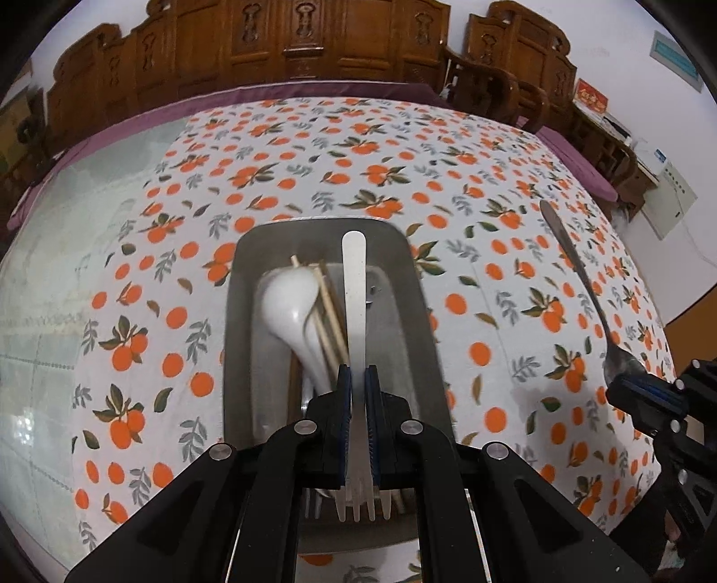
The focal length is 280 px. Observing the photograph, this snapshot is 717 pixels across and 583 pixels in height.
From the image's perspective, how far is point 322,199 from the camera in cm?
28.0

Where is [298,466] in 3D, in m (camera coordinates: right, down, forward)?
(-0.016, 0.044, 0.065)

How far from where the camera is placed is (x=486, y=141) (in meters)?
0.426

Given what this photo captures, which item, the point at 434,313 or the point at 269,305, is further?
the point at 434,313

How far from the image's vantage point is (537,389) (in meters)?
0.200

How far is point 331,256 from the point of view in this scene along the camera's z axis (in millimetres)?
226

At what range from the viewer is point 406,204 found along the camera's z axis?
29.1 centimetres

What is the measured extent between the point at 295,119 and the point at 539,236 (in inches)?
16.54

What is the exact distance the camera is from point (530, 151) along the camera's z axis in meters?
0.454

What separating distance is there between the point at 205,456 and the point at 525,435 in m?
0.227

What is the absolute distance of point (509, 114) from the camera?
1.756 feet

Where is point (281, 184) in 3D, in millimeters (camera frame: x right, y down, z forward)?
(-88, -138, 288)

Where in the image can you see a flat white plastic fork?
(354, 287)

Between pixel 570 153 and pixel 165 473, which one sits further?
pixel 570 153

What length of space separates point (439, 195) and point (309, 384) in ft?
0.863

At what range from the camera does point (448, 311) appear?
0.229 m

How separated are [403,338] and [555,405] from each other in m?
0.161

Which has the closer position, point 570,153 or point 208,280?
point 208,280

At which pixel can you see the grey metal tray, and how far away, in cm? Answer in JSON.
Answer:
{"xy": [417, 314], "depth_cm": 18.4}
